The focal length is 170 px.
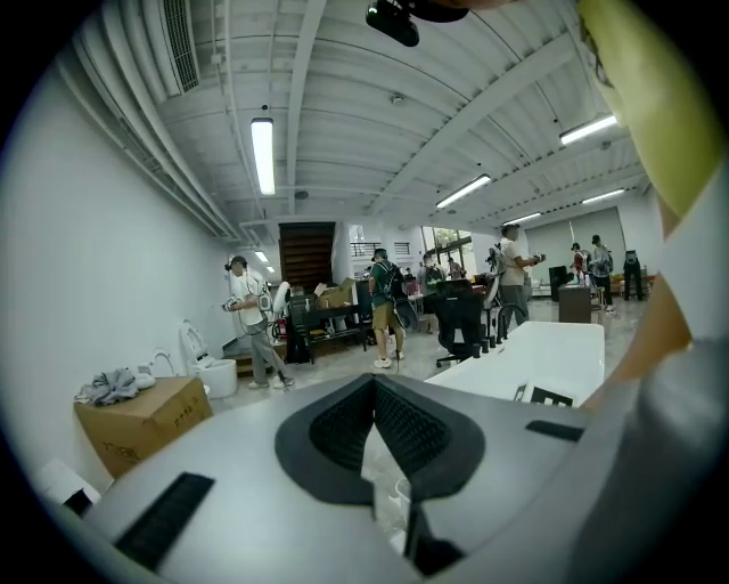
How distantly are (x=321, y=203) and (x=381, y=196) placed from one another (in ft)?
3.746

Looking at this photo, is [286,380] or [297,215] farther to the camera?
[297,215]

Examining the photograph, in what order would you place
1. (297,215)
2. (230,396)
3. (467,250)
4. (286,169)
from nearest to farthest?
(230,396), (286,169), (297,215), (467,250)

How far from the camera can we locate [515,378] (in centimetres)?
60.2

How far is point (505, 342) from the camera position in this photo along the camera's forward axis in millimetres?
1004

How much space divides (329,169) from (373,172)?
0.665 m

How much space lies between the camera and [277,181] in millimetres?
2133

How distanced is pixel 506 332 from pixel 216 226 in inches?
165.75

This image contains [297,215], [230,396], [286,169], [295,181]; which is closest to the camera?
[230,396]

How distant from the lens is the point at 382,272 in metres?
2.158

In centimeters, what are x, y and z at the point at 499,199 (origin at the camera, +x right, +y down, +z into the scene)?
(313.7, -217.1, 320.2)

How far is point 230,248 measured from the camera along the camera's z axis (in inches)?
137.39

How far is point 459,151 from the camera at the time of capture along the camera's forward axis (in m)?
1.861

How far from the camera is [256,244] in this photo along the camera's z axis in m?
3.770

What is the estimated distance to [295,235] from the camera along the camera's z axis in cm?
360.5

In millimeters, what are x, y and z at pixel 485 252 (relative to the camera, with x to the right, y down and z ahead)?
(3383, -1078, 4288)

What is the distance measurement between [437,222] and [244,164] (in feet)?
13.632

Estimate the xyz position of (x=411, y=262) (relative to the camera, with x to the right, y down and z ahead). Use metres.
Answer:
(1.212, -0.749, 4.565)

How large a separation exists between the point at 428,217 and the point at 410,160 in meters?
2.091

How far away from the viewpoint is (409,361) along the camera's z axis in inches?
91.53

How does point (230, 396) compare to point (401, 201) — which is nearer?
point (230, 396)

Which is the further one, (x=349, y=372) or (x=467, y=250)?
(x=467, y=250)

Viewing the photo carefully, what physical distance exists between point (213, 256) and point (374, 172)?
10.599ft
